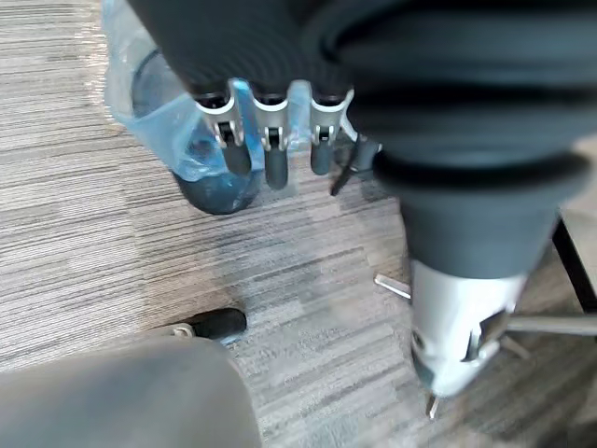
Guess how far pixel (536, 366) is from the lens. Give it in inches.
Close to 28 in.

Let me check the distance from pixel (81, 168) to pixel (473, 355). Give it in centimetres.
~68 cm

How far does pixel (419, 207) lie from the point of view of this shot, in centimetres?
Depth: 6 cm.

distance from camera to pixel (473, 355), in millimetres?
About 68 mm from the camera.

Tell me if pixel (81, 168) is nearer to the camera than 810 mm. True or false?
True

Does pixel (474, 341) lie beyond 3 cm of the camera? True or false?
True

